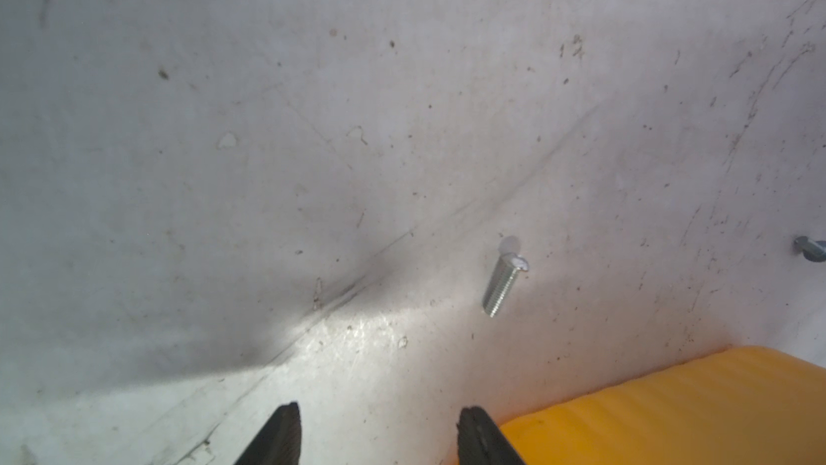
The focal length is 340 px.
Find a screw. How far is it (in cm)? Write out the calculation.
Pixel: (509, 263)
Edges: (482, 306), (519, 255)
Apparent span = √((519 − 482)² + (306 − 255)²) = 63 px
Actual span ≈ 2.3 cm
Distance = focal length × actual span / apparent span = 340 × 2.3 / 63 = 12.4 cm
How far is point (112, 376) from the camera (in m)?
0.094
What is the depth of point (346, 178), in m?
0.098
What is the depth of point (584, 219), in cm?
13.2
